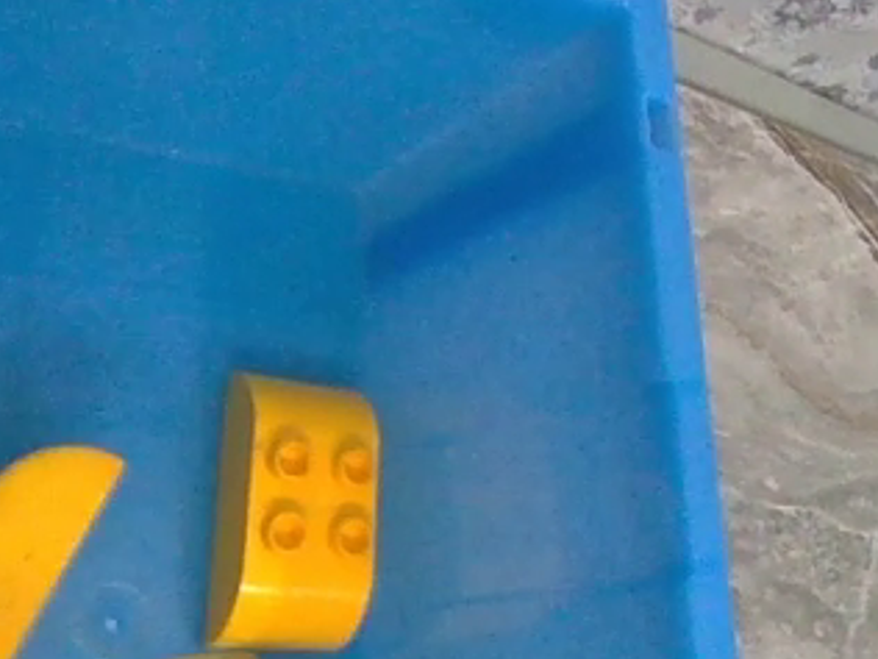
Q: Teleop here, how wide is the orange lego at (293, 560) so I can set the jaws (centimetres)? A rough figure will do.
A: About 3 centimetres
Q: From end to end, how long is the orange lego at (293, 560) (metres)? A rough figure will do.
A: About 0.06 metres
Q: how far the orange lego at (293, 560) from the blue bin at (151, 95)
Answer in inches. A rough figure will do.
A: About 4 inches
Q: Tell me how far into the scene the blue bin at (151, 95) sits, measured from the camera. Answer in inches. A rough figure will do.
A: About 9 inches
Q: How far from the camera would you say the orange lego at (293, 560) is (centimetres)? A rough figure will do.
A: About 24 centimetres
